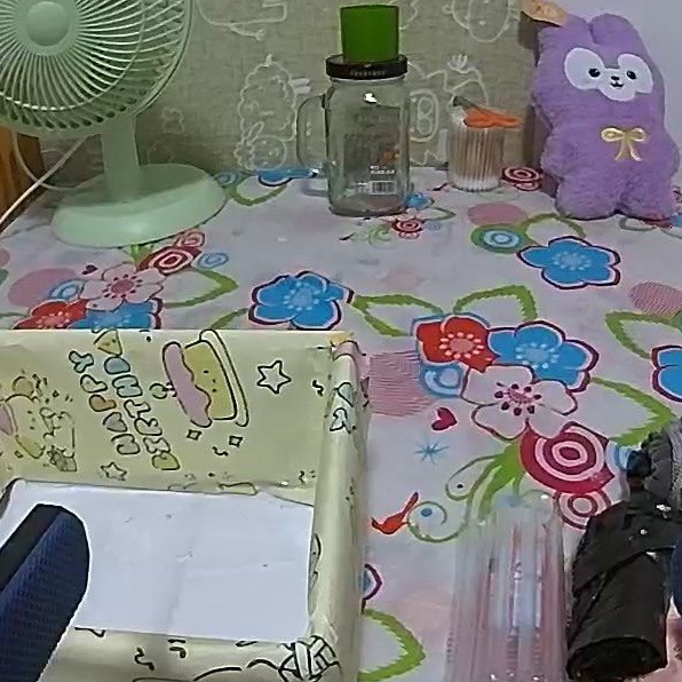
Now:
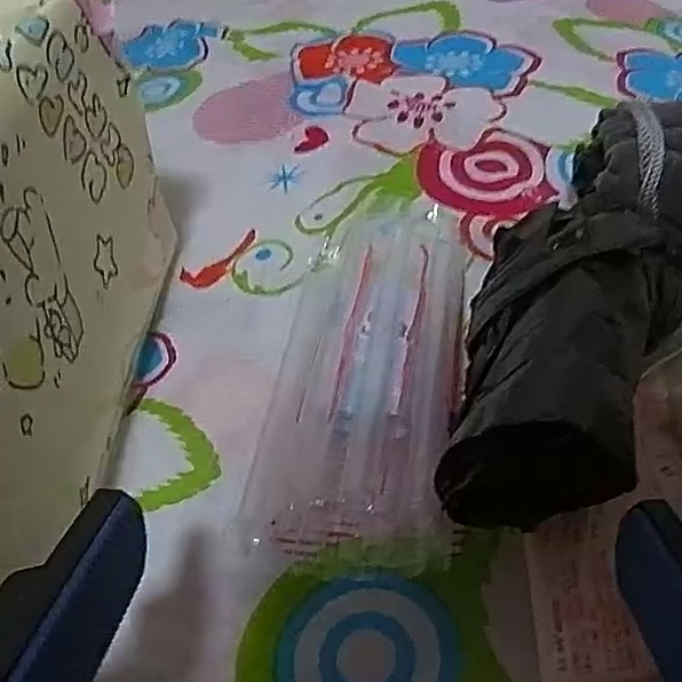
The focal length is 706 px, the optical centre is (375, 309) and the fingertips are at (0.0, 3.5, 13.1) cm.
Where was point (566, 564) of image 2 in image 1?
out of view
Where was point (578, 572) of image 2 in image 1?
out of view
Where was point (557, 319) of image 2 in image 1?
[634, 582]
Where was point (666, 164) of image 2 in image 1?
out of view
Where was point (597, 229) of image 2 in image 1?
[656, 531]
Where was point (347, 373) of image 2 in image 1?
[510, 604]
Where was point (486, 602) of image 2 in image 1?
out of view
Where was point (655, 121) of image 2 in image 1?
out of view
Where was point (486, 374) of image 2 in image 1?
[593, 609]
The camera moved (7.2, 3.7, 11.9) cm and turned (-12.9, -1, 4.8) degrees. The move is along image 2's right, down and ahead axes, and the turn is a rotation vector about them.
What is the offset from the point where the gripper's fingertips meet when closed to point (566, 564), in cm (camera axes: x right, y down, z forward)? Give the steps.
Match in image 1: out of view, so can't triangulate
Estimated depth ≈ 12.9 cm
Right of the camera ≈ 3.8 cm
Down from the camera ≈ 5.0 cm
From the fingertips = (right, down, depth) − fingertips = (3.8, 5.0, 12.9) − (0.0, 3.5, 13.1) = (3.8, 1.5, -0.2) cm
Would closing now pinch that exact spot? maybe
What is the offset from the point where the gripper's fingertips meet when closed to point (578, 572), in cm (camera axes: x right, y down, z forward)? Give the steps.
Match in image 1: out of view, so can't triangulate
Estimated depth ≈ 12.7 cm
Right of the camera ≈ 4.0 cm
Down from the camera ≈ 5.1 cm
From the fingertips = (right, down, depth) − fingertips = (4.0, 5.1, 12.7) − (0.0, 3.5, 13.1) = (4.0, 1.6, -0.4) cm
Would closing now pinch that exact spot? maybe
